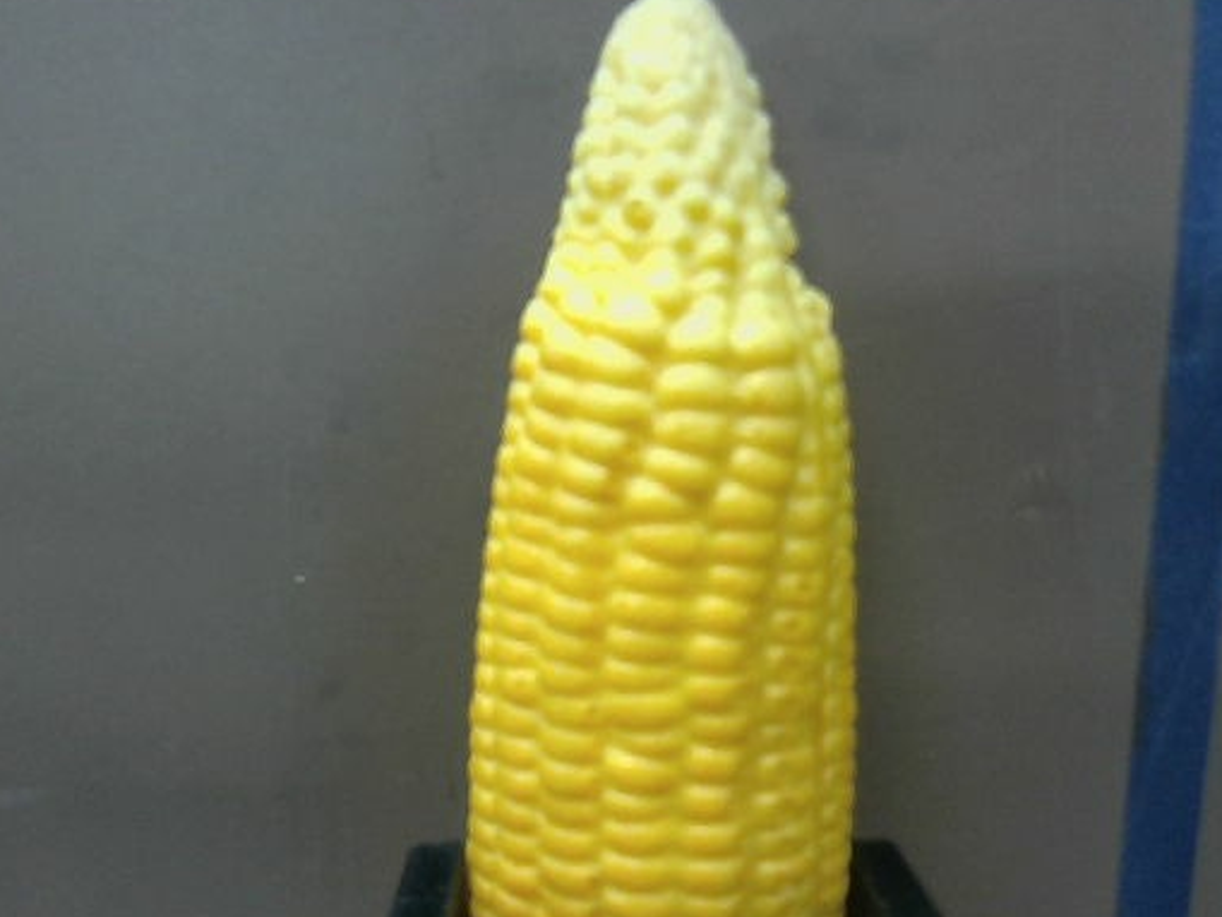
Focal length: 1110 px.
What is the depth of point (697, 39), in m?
0.11
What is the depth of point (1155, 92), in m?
0.13
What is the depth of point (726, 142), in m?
0.11
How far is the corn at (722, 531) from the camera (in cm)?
11.7
